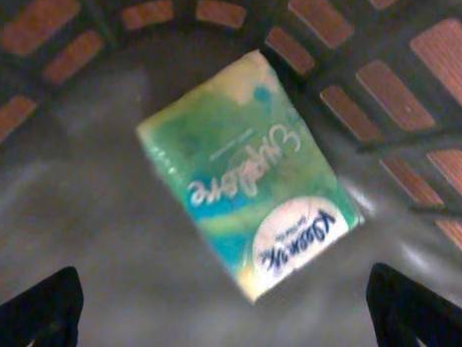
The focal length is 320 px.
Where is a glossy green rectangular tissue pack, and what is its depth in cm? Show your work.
Location: (246, 178)
Opposite edges: (194, 90), (307, 264)
Size in the image = √((307 - 194)² + (264 - 90)²) = 207 px
Actual size ≈ 7.1 cm
Depth = focal length · actual size / size in the image = 320 · 7.1 / 207 = 11.0 cm
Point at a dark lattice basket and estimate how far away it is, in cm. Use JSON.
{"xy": [39, 218], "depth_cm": 12.6}
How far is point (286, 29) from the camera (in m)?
0.11
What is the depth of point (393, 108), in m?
0.10
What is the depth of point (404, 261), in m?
0.15
